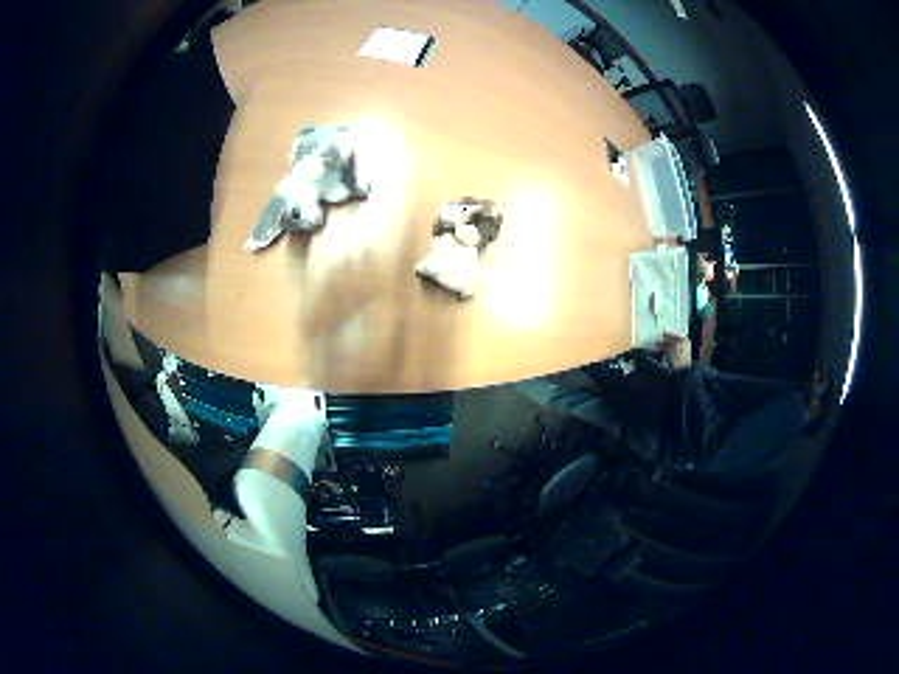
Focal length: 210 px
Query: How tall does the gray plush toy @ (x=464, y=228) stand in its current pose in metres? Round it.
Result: The gray plush toy @ (x=464, y=228) rises 0.09 m from the table.
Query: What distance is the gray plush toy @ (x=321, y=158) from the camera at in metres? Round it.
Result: The camera sees the gray plush toy @ (x=321, y=158) at a depth of 0.18 m.
